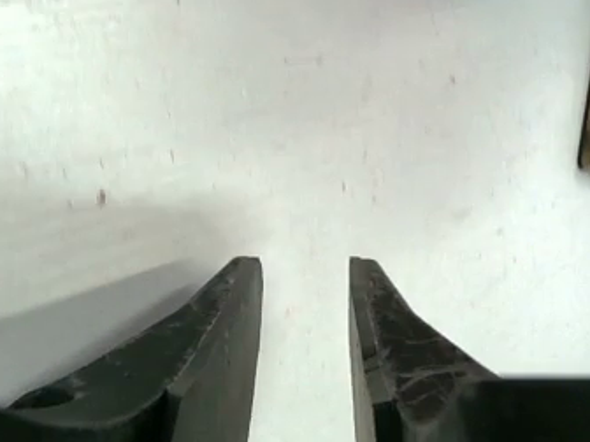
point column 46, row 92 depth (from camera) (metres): 0.13
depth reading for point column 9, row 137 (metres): 0.13
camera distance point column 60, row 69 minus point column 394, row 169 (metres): -0.07
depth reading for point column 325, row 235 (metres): 0.18
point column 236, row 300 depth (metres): 0.12
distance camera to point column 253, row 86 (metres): 0.16
